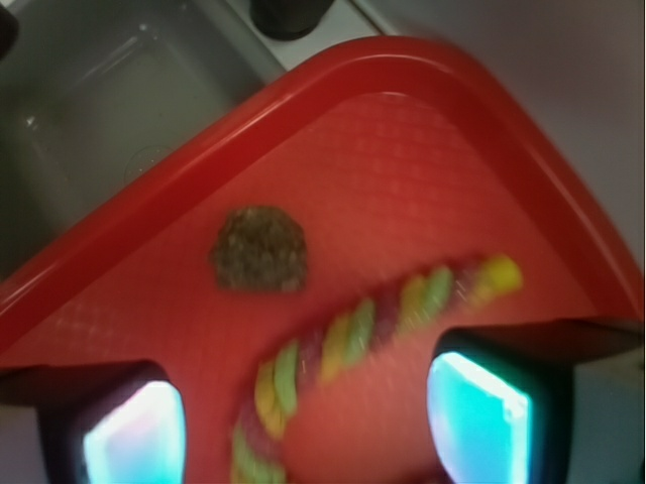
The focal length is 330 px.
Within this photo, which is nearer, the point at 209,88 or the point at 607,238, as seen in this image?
the point at 607,238

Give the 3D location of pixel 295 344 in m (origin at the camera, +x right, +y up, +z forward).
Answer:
(-0.004, -0.035, 0.121)

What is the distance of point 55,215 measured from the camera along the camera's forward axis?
0.188 metres

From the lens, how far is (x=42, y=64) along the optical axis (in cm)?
19.5

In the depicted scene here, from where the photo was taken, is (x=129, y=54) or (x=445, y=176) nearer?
(x=445, y=176)

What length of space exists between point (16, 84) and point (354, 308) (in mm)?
253

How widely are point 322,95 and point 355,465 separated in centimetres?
14.7

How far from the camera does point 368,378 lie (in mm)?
125

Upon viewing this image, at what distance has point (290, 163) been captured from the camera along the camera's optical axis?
13.8cm

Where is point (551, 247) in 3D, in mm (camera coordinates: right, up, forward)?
(100, 0, 131)

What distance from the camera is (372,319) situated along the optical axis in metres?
0.119

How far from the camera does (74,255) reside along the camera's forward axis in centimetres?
12.3

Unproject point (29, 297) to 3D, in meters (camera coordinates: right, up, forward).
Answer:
(-0.108, -0.020, 0.122)

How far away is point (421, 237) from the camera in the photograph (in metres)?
0.133

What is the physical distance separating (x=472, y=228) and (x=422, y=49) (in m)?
0.078

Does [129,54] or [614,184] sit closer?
[614,184]

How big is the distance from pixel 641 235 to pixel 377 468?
5.36 inches

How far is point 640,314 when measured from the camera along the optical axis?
0.118 meters

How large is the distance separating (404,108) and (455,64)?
2.7cm

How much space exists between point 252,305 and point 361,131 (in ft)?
0.277

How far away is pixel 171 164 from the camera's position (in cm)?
12.9
